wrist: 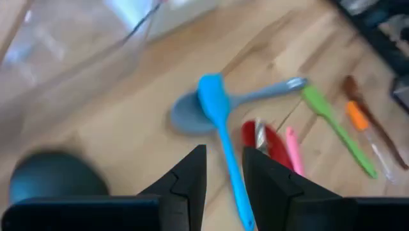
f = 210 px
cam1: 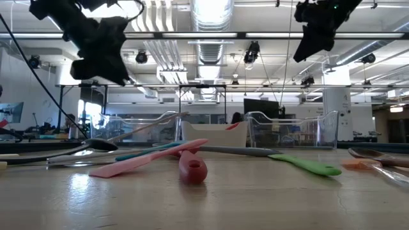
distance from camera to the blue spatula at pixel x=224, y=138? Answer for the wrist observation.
About 26.7 centimetres
